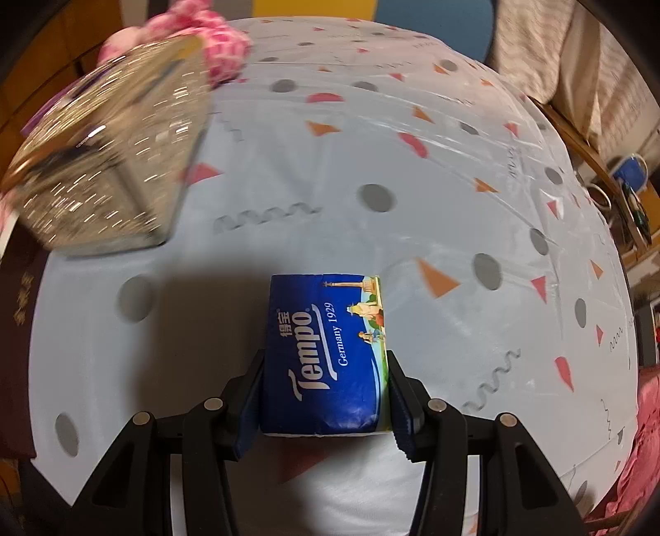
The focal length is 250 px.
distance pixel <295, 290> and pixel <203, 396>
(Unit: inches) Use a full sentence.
distance from pixel <295, 290> to pixel <203, 396> is roughly 2.9 in
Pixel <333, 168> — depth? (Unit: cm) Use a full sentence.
In this image, the depth of pixel <333, 168> is roughly 17.8 cm.
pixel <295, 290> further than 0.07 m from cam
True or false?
true
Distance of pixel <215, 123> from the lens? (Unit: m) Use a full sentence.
Pixel <215, 123> is at a depth of 0.189 m.
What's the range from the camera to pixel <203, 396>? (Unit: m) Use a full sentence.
From the lens, pixel <203, 396> is about 0.111 m away.
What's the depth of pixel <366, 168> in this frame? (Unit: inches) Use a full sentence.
The z-distance from the camera to pixel <366, 168> is 7.1 in.
